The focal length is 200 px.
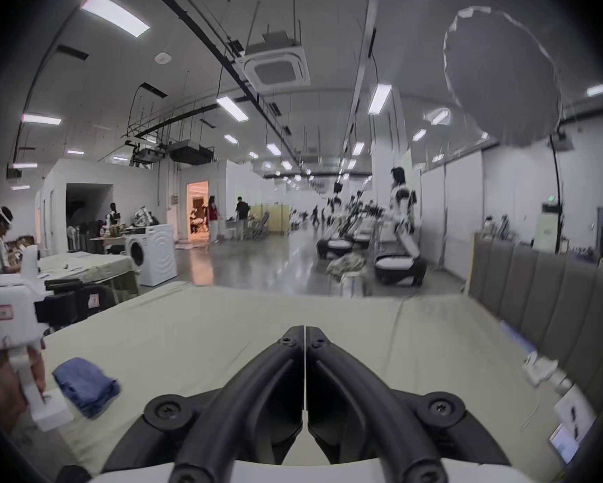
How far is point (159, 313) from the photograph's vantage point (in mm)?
760

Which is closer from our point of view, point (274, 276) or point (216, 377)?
point (216, 377)

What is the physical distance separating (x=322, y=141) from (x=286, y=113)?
2.198 m

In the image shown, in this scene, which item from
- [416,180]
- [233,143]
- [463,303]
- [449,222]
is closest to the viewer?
[463,303]

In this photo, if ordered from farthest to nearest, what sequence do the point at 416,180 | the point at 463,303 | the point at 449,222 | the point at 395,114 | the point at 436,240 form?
1. the point at 395,114
2. the point at 416,180
3. the point at 436,240
4. the point at 449,222
5. the point at 463,303

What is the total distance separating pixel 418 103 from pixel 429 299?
7.838 metres

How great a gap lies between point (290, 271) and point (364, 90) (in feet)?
20.998

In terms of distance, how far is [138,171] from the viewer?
5444 mm

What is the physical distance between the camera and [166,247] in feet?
8.235

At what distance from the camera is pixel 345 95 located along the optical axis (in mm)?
5523

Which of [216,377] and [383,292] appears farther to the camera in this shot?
[383,292]

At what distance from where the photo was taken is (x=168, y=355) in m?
0.493

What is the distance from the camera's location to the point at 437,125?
589.1 centimetres

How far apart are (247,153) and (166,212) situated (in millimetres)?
4267

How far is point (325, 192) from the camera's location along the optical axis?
7.985 m

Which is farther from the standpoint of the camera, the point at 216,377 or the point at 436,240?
the point at 436,240

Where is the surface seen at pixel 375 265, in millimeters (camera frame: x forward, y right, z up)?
(2514, 999, -322)

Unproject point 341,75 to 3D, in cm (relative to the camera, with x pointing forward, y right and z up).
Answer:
(446.7, 119.8, 497.1)

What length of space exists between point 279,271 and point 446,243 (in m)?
2.955

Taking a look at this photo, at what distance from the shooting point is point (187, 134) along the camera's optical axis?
665.0 cm

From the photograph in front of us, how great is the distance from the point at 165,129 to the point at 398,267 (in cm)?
870.4

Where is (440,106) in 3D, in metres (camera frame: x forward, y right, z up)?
(5.052, 5.246, 5.148)

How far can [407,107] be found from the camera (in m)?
5.542
